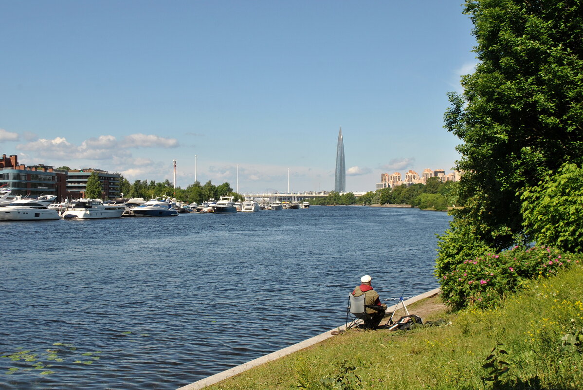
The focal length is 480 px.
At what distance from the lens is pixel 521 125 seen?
1622cm

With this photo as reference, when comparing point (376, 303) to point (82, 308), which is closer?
point (376, 303)

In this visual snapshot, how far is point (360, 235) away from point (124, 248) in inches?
1212

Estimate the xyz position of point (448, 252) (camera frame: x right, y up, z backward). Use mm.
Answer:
(5139, -1880, -15648)

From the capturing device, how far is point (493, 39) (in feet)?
56.4

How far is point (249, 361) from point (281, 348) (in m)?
1.40

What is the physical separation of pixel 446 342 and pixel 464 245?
6.34 meters

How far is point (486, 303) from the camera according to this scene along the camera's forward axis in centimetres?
1255

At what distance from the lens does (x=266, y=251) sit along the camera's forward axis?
146ft

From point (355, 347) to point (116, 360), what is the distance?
7106mm

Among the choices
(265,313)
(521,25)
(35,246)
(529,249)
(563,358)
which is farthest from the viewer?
(35,246)

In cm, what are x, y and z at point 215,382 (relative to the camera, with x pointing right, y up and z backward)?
(-171, -421, -1074)

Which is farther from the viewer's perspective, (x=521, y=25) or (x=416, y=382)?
(x=521, y=25)

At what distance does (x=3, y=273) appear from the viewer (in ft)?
100

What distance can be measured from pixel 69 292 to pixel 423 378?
2130 cm

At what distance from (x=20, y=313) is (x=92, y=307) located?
8.90 feet

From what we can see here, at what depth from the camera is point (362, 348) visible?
1136 cm

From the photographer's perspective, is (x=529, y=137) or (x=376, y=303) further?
(x=529, y=137)

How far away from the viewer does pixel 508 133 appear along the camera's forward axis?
52.4 feet

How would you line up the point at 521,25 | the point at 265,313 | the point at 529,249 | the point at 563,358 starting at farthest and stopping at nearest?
the point at 265,313
the point at 521,25
the point at 529,249
the point at 563,358

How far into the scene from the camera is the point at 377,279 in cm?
2705

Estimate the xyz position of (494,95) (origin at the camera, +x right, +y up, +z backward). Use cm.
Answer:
(667, 328, -1573)

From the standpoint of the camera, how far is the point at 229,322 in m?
18.1
